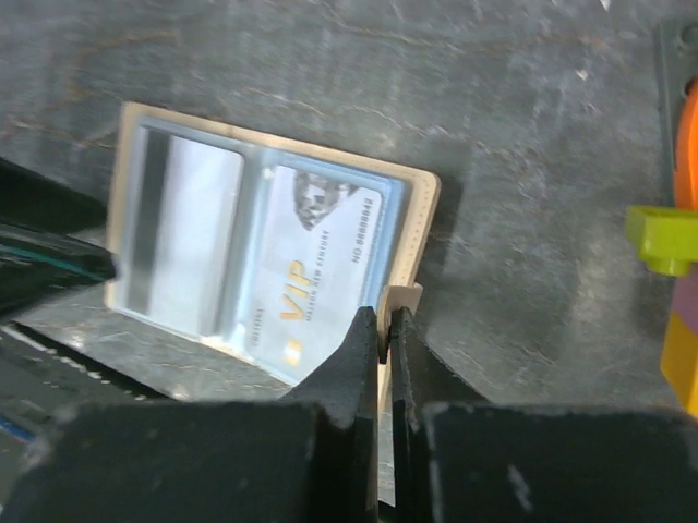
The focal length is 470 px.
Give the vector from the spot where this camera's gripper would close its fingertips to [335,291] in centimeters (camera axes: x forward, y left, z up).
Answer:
(4.1, 1.7, 0.5)

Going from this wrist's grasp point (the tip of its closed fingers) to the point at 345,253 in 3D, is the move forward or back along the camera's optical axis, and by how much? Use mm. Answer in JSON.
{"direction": "forward", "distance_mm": 38}

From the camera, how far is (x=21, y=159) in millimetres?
268

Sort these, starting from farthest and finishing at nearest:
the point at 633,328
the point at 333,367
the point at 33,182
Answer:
the point at 33,182, the point at 633,328, the point at 333,367

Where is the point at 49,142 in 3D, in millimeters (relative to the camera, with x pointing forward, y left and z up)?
(259, 155, 62)

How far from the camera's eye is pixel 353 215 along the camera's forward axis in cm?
18.4

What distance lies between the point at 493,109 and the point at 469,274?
0.063 m

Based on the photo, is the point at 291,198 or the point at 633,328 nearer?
the point at 633,328

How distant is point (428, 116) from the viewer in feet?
0.591

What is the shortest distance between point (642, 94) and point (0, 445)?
38.2cm

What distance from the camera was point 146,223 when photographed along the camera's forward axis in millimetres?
228

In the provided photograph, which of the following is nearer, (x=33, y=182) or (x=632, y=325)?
(x=632, y=325)

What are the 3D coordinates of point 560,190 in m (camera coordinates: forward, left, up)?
(0.165, -0.077, 0.026)

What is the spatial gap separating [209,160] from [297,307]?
74 millimetres

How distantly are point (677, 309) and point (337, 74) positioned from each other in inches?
5.85

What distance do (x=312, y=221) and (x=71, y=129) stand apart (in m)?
0.148

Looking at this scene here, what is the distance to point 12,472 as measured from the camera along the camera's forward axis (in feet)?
0.987

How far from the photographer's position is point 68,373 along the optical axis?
27.8 cm

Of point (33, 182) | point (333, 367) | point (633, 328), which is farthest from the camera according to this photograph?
point (33, 182)

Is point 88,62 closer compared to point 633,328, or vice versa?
point 633,328

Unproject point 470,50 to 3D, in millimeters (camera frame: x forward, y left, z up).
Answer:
(171, -45, 78)

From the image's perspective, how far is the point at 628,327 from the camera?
0.162 m

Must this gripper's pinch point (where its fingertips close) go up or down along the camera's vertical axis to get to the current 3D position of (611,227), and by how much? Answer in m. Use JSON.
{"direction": "up", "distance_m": 0.030}

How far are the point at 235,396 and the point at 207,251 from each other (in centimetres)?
7.3

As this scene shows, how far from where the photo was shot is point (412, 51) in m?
0.180

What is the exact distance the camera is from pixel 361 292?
0.185 metres

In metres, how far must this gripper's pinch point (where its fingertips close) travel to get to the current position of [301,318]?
0.060
